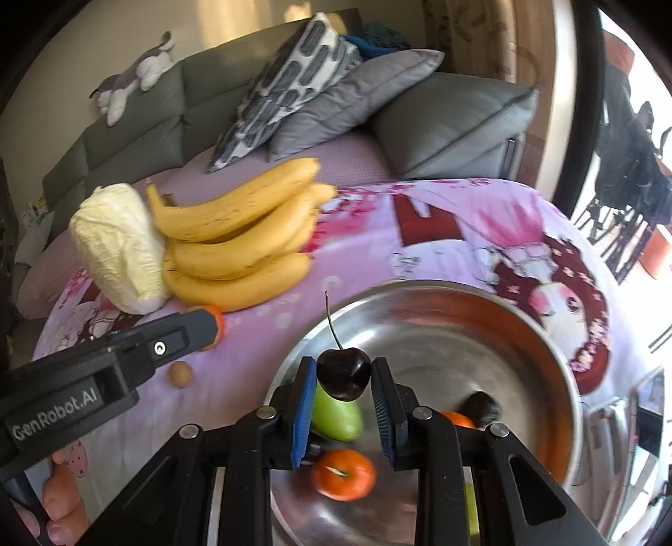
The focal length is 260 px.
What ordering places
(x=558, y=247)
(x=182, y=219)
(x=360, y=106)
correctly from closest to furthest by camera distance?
(x=182, y=219) → (x=558, y=247) → (x=360, y=106)

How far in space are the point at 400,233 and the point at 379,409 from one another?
23.9 cm

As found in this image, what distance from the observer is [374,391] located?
0.342ft

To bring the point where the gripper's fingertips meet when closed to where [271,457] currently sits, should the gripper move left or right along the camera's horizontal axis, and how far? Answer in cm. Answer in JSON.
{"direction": "left", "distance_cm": 2.2}

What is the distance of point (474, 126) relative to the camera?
1.000 ft

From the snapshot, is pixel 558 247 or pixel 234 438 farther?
pixel 558 247

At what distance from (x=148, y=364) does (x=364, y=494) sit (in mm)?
143

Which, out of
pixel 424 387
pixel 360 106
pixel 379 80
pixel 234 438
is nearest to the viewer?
pixel 234 438

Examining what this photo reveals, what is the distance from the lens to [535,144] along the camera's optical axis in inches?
15.26

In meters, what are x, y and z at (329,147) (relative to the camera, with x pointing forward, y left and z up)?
(0.470, 0.023, 0.308)

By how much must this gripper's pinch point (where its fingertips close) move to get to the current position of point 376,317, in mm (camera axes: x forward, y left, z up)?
(78, -27, 20)

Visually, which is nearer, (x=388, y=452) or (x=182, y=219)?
(x=388, y=452)

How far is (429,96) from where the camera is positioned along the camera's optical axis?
0.340 m

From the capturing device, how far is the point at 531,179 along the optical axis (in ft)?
1.504

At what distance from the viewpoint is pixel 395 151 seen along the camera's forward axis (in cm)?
39.7

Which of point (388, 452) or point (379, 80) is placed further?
point (379, 80)

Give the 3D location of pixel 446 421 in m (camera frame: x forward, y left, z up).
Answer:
(0.073, -0.035, -0.041)

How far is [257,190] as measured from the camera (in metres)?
0.217

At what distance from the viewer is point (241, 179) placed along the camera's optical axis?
1.478 ft

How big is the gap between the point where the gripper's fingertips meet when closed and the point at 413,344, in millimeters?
96

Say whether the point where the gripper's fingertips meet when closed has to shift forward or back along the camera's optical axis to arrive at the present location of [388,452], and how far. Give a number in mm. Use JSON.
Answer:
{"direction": "back", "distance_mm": 56}

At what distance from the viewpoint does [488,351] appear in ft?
0.611

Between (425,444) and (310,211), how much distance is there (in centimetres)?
23.6

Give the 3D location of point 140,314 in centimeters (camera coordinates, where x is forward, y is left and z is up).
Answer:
(27.0, 26.8, -2.5)

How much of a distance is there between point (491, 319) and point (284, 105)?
0.492m

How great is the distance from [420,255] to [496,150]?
0.301 metres

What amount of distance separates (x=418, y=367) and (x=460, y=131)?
366 mm
